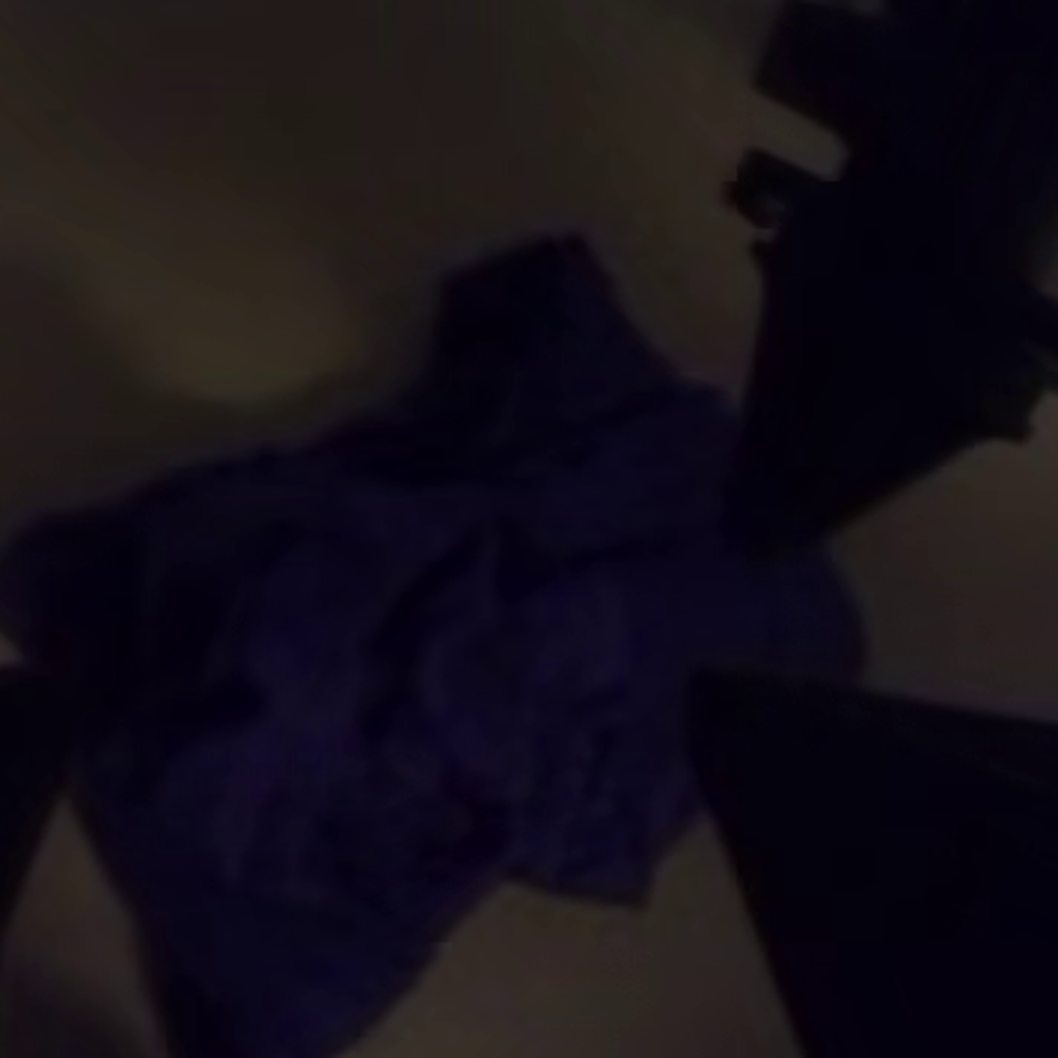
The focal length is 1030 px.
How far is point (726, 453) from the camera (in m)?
0.40
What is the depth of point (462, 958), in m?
0.30
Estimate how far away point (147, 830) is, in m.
0.28
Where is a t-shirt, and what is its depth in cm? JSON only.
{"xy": [456, 604], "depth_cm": 31.1}
